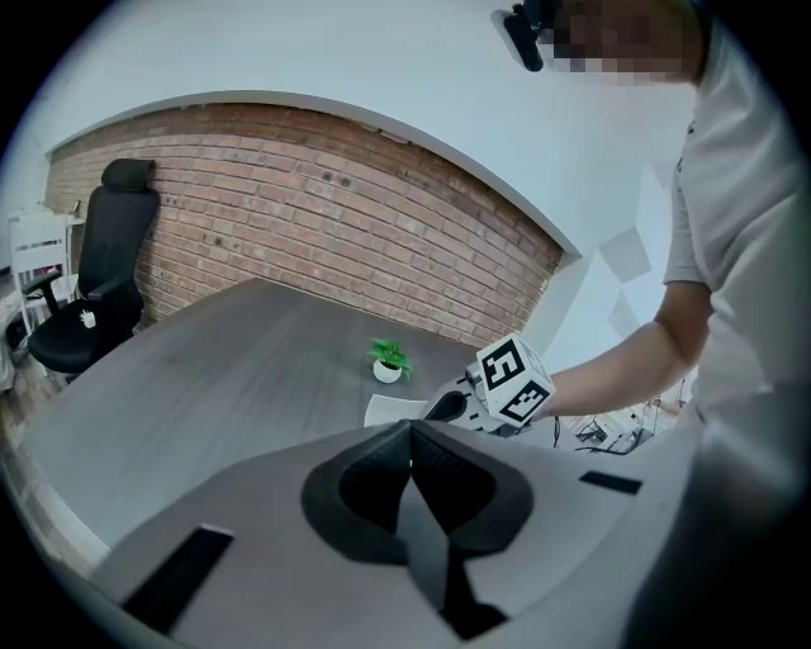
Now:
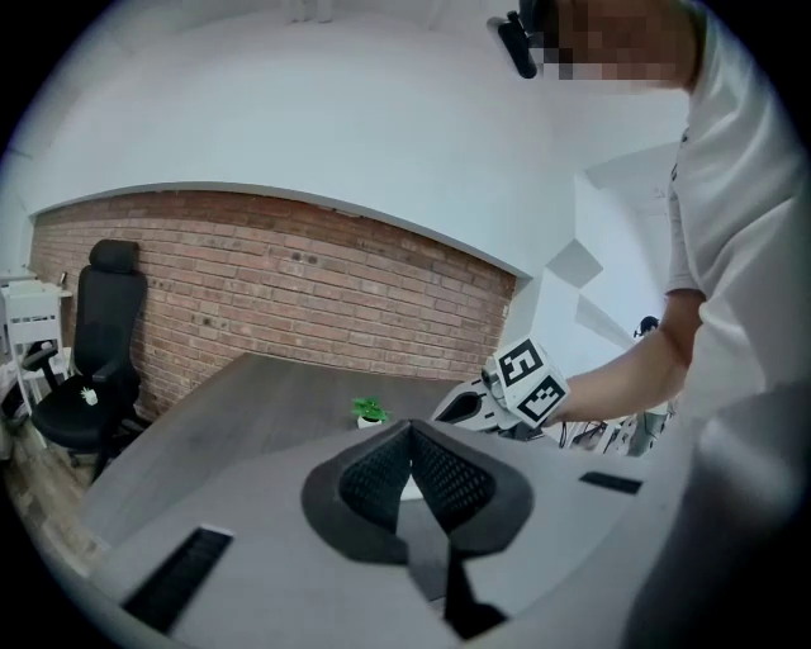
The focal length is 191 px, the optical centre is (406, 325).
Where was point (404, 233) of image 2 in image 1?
[455, 171]
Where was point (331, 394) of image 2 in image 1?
[344, 333]
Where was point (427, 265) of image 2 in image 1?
[474, 212]
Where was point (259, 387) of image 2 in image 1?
[263, 312]
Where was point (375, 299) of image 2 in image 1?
[410, 238]
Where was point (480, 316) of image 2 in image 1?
[518, 283]
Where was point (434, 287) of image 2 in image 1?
[476, 238]
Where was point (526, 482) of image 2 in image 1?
on the gripper
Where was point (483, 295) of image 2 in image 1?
[526, 262]
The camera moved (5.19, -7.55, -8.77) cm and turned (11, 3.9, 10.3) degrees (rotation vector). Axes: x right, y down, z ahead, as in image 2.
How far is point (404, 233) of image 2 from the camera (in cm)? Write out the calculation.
Match in image 1: (455, 171)
Lens distortion: too large to triangulate
Depth by eye ≈ 81.9 cm
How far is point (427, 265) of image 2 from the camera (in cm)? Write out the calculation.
Match in image 1: (474, 212)
Lens distortion: too large to triangulate
Depth by eye ≈ 87.5 cm
